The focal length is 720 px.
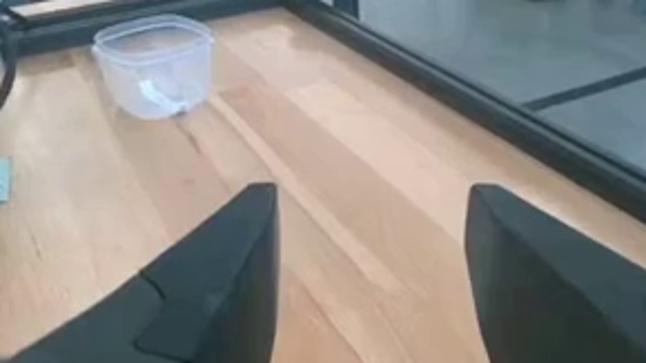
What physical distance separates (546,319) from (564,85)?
261.7 centimetres

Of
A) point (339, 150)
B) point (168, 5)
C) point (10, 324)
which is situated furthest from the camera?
point (168, 5)

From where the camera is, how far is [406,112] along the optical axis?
559 millimetres

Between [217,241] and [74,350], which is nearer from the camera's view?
[74,350]

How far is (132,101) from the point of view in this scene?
0.561 m

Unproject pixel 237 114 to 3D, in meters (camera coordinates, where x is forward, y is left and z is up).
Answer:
(0.565, 0.068, 0.054)

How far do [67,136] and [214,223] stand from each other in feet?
1.610

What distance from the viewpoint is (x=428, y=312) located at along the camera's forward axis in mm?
363

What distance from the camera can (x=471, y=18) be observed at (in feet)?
10.416

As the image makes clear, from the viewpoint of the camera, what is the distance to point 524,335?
0.085 meters

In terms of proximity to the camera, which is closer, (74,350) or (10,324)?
(74,350)

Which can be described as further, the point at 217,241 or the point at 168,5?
the point at 168,5

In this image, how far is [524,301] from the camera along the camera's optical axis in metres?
0.084

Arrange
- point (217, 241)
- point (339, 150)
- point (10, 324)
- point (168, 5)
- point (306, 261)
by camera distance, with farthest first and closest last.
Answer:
point (168, 5), point (339, 150), point (306, 261), point (10, 324), point (217, 241)

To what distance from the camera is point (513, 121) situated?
51.6cm

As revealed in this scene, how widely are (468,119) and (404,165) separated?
0.292 feet

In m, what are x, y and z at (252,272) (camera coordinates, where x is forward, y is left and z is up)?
(0.085, 0.008, -0.010)

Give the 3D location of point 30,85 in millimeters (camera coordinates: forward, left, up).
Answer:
(637, 265, 87)

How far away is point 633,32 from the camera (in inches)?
116.32

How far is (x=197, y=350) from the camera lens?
0.206 ft

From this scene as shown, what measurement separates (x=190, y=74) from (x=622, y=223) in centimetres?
32.6

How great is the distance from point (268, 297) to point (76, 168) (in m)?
0.439

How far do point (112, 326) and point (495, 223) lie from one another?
4.8 cm
